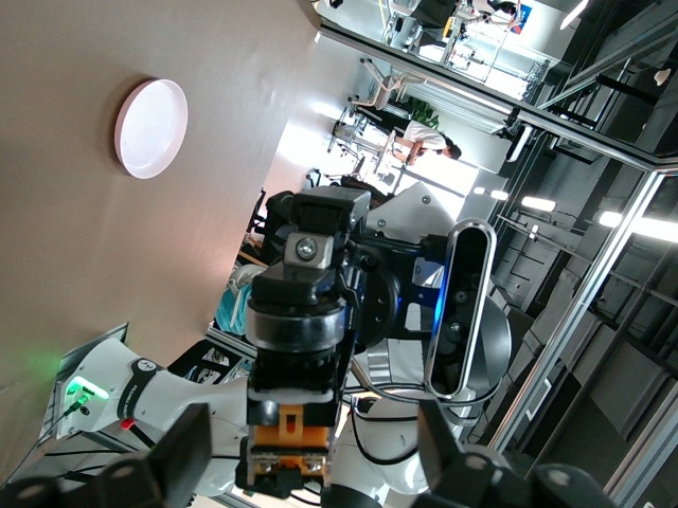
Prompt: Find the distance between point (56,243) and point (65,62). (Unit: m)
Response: approximately 0.281 m

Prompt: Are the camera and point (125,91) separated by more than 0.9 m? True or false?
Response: false

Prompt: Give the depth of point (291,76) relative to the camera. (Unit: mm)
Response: approximately 1311 mm

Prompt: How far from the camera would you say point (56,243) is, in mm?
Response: approximately 658 mm

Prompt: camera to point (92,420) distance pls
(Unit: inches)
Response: approximately 33.3 in

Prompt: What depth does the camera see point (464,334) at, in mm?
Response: approximately 271 mm

